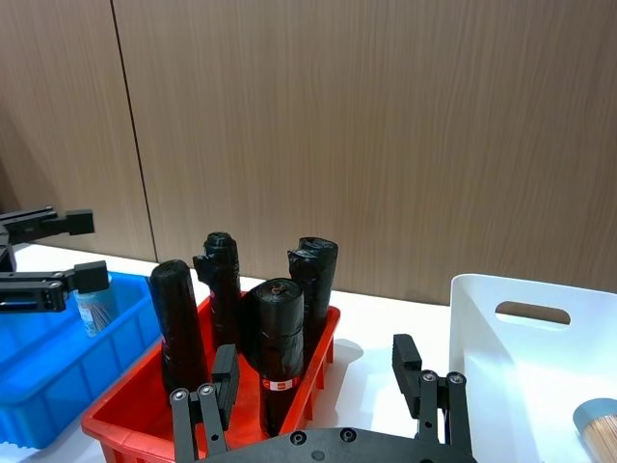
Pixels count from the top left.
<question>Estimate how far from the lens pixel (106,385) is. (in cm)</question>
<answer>44.6 centimeters from the camera.</answer>
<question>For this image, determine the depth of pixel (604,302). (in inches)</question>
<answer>I'd estimate 16.6 inches.</answer>
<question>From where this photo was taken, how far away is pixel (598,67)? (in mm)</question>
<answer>The depth is 447 millimeters.</answer>
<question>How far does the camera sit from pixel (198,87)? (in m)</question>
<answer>I'd estimate 0.610 meters.</answer>
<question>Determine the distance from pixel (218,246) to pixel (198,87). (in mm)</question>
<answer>That's roughly 303 millimeters.</answer>
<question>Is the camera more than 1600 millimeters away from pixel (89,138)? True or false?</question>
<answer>False.</answer>
